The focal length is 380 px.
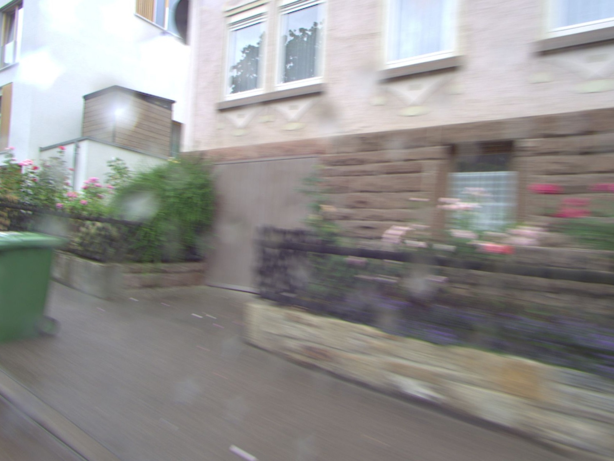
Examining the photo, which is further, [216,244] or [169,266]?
[216,244]

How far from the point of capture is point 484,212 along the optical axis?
16.2ft

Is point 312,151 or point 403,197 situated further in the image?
point 312,151

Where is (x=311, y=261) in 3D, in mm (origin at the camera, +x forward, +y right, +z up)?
(3855, 46, -306)

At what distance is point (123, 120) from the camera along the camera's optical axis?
12.3m

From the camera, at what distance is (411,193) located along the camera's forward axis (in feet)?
17.2

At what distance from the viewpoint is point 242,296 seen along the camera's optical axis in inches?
260

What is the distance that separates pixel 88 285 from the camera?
5.99 metres

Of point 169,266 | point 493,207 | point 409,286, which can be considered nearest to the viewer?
point 409,286

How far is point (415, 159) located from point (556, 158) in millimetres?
1662

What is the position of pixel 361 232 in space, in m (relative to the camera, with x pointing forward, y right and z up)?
(5.62, 0.81, -0.03)

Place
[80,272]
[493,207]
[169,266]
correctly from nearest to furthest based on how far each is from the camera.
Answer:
[493,207]
[80,272]
[169,266]

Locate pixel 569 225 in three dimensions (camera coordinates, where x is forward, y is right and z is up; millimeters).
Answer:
(3284, 2322, 43)

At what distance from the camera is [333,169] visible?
19.5 ft

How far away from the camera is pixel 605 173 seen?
4.13 meters

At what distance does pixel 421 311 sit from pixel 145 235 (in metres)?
4.72

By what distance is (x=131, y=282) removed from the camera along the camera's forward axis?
6.14 metres

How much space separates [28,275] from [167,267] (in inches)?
106

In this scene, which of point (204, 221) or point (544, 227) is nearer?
point (544, 227)

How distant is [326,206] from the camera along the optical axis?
4.88 metres

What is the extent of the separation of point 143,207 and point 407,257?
15.5ft

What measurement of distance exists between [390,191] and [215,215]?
344 cm

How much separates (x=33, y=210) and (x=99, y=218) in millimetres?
1467
